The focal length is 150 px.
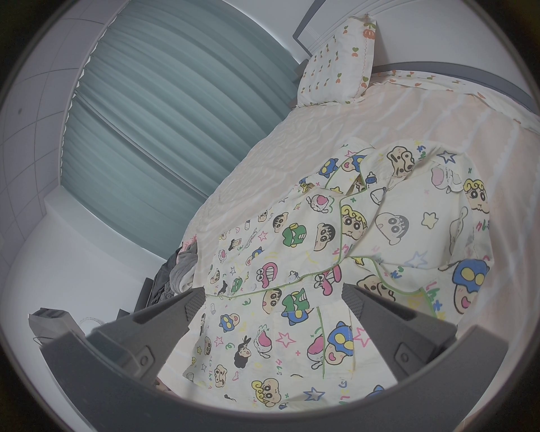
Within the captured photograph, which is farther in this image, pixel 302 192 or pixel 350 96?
pixel 350 96

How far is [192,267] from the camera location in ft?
1.86

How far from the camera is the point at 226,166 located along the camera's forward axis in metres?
1.48

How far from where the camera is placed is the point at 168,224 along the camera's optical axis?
5.977ft

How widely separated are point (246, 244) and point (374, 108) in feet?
1.72

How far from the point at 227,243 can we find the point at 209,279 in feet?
0.43

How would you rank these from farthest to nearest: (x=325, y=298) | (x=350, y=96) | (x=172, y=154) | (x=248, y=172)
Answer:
(x=172, y=154) > (x=248, y=172) > (x=350, y=96) > (x=325, y=298)

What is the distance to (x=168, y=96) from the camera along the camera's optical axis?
0.95m

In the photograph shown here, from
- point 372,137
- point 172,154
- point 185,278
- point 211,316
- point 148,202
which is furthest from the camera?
point 148,202

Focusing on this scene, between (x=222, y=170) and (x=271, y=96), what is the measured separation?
2.968ft

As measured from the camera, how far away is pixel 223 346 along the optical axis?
0.23m

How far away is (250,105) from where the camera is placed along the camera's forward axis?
1.16 meters

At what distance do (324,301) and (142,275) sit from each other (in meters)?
2.77

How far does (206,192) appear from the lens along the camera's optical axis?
162.2 cm

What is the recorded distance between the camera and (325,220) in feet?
0.77

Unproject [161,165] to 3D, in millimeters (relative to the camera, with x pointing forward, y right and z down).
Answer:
(1326, -1183, -555)

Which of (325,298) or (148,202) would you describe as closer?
(325,298)

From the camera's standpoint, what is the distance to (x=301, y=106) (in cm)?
85.1

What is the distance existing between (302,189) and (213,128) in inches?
53.41

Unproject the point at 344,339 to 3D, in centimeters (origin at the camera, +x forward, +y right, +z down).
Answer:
(12.2, 8.5, 14.0)

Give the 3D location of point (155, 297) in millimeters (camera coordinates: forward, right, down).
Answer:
(657, -682, 490)

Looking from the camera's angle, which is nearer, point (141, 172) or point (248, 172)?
point (248, 172)

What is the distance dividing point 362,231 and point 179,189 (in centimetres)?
184.2
